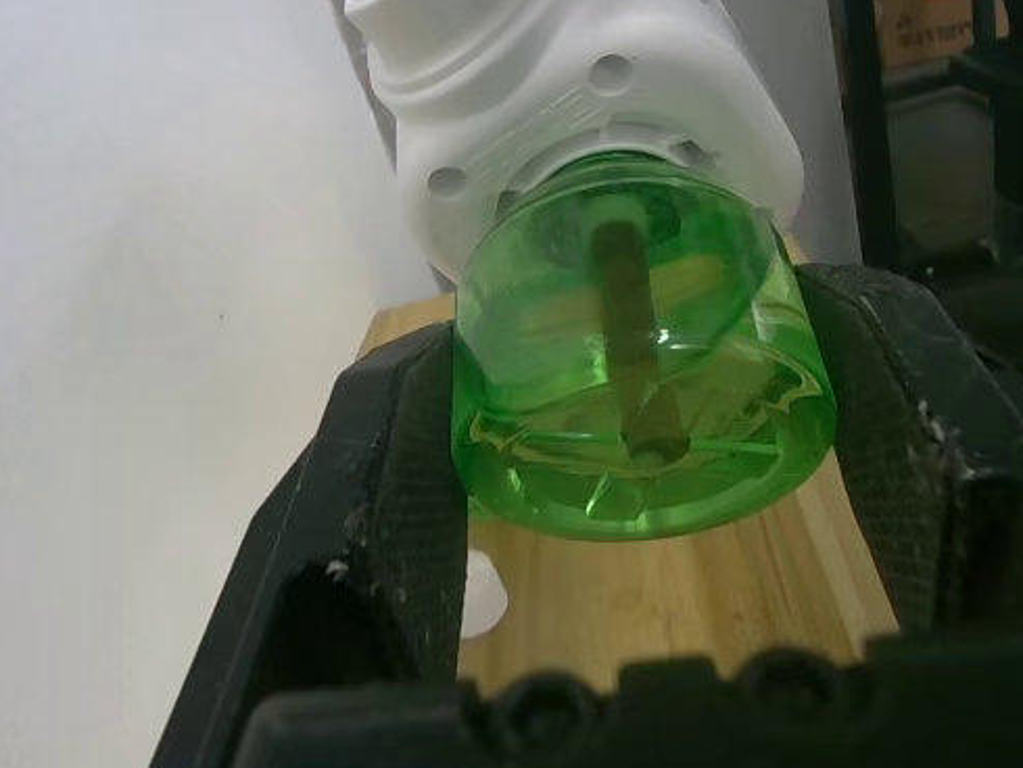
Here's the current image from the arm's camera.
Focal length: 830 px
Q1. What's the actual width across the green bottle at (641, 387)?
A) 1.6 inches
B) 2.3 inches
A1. A)

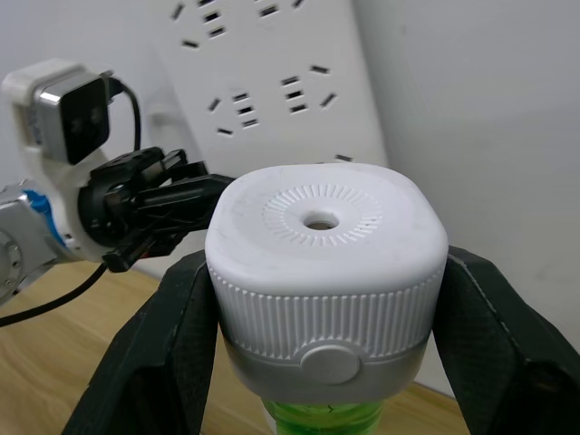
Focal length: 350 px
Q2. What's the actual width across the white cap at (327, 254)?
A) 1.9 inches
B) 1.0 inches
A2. A)

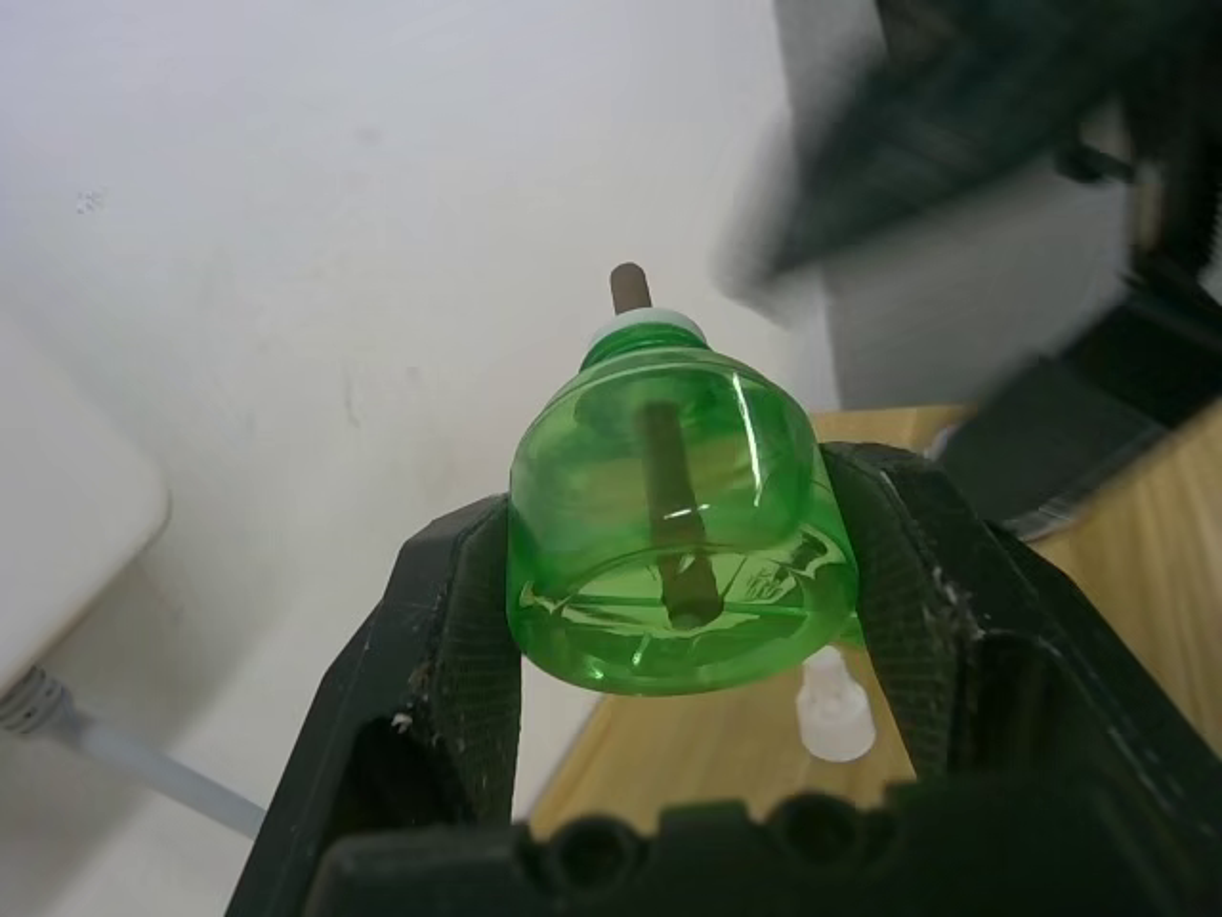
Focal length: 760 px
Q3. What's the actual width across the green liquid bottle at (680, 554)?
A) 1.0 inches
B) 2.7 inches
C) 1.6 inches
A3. C)

